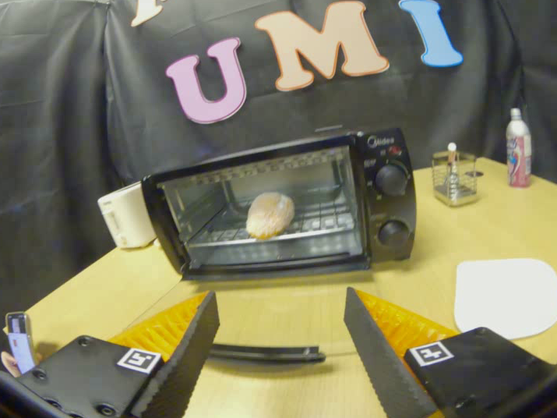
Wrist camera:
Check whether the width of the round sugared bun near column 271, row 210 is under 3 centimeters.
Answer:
no
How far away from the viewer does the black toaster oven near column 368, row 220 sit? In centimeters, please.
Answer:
28.3 centimeters
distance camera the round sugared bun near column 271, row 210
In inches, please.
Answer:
12.5 inches
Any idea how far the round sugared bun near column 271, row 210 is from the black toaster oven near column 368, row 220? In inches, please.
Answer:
4.7 inches
